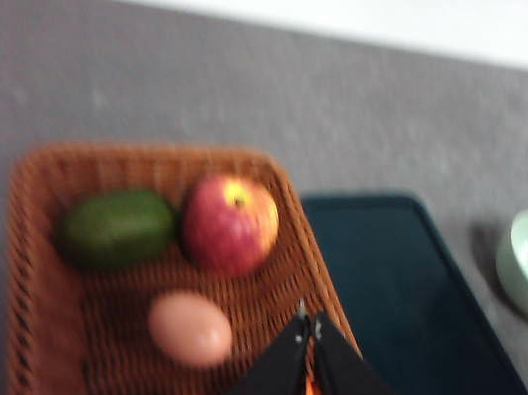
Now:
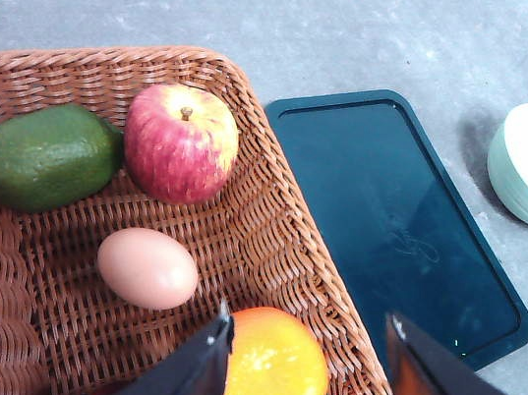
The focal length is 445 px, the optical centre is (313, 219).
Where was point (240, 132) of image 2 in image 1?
[277, 218]
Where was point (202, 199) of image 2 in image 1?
[239, 273]
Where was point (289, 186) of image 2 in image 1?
[318, 266]
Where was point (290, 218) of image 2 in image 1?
[317, 294]
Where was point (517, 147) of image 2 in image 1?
[524, 252]
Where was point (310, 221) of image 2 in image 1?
[334, 297]
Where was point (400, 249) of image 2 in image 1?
[413, 335]
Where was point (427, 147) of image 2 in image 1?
[439, 245]
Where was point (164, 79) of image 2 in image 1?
[218, 172]
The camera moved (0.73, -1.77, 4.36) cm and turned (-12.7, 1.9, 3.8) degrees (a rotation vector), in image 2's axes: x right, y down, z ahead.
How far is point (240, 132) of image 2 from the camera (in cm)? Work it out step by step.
Same point in image 1: (277, 218)
Lens distortion: small
Corrected for the turn = (277, 218) rotated by (12.7, -1.9, -3.8) degrees = (258, 121)
Parallax in x = 258 − 240 = 18 px
Pixels from centre = 258 − 313 = -55 px
Depth = (focal length × move right − pixels from centre × move ahead) / parallax = (445 × 0.73 − (-55) × 4.36) / 18 = (324.85 − (-239.8)) / 18 = 564.65 / 18 = 31.4 cm
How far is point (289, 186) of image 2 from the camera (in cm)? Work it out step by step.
Same point in image 1: (318, 266)
Lens distortion: small
Corrected for the turn = (318, 266) rotated by (12.7, -1.9, -3.8) degrees = (303, 167)
Parallax in y = 167 − 186 = -19 px
Pixels from centre = 167 − 219 = -52 px
Depth = (focal length × move down − pixels from centre × move ahead) / parallax = (445 × (-1.77) − (-52) × 4.36) / (-19) = (-787.65 − (-226.72)) / (-19) = -560.93 / (-19) = 29.5 cm
